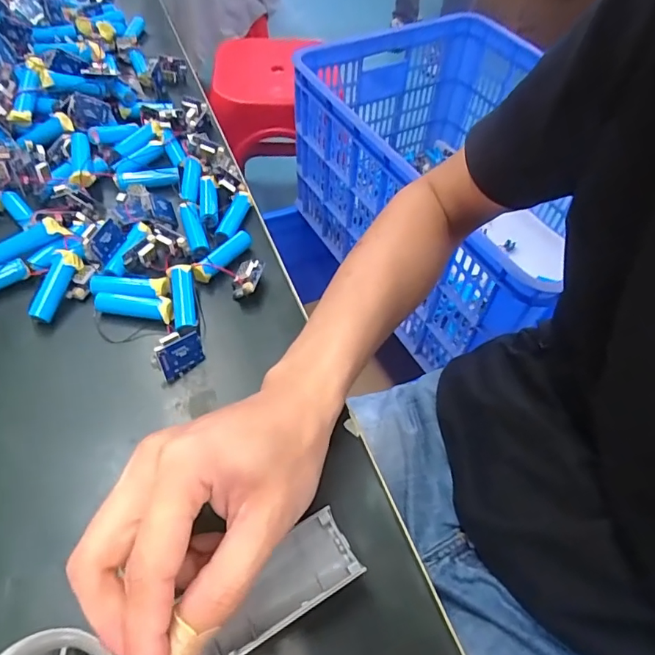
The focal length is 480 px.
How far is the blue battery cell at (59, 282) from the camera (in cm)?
32.7
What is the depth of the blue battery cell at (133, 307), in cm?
33.2
